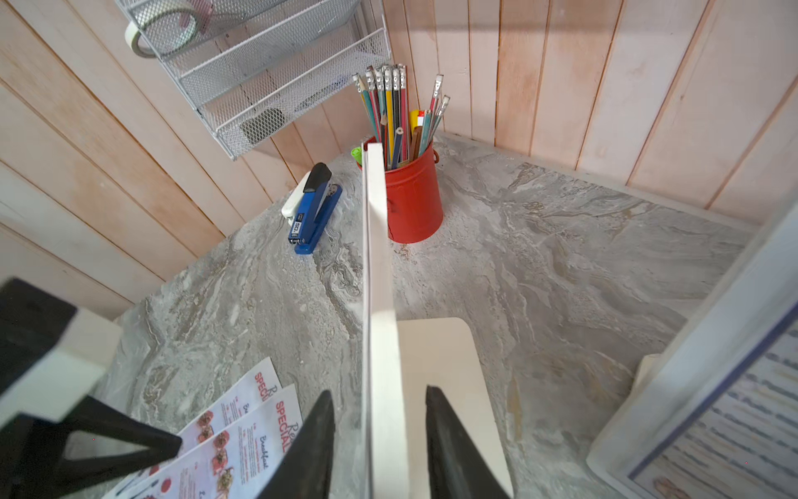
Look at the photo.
The axial distance from the jaws to the red pencil cup located at (412, 203) is 272 mm.
Compared with the fingertips, the red pencil cup located at (412, 203) sits off to the side by 34 mm to the right.
